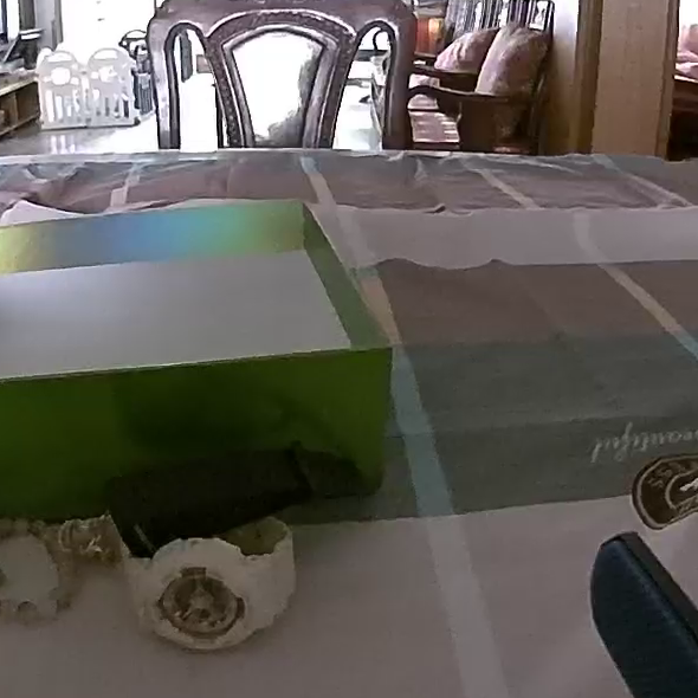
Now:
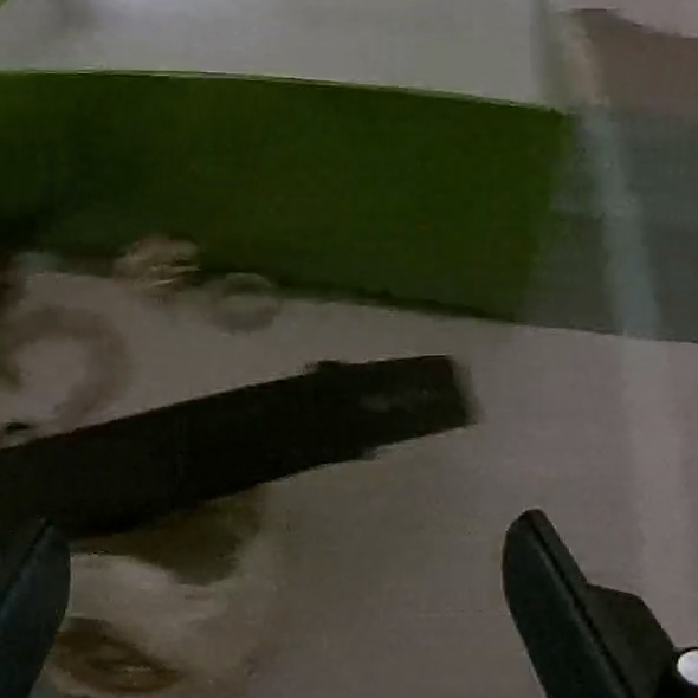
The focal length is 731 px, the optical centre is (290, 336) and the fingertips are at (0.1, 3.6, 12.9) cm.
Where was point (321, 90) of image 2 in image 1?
[173, 371]
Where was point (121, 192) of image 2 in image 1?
[31, 464]
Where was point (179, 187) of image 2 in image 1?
[77, 455]
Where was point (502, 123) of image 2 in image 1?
[323, 366]
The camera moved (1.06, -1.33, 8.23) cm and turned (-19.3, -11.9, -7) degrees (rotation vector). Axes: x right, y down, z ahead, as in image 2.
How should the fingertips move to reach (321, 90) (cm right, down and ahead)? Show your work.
Same point in image 1: (173, 371)
Lens distortion: too large to triangulate
Depth by eye ~ 18.7 cm
Right of the camera ~ 0.8 cm
Down from the camera ~ -6.6 cm
Offset = (right, down, depth) - fingertips = (0.8, -6.6, 18.7) - (0.1, 3.6, 12.9) = (0.7, -10.2, 5.8) cm
Is that point where the fingertips would close? no
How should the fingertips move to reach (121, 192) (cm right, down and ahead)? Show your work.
Same point in image 1: (31, 464)
Lens distortion: too large to triangulate
Depth by eye ~ 23.2 cm
Right of the camera ~ -5.5 cm
Down from the camera ~ -4.7 cm
Offset = (right, down, depth) - fingertips = (-5.5, -4.7, 23.2) - (0.1, 3.6, 12.9) = (-5.6, -8.3, 10.3) cm
Is that point where the fingertips would close? no
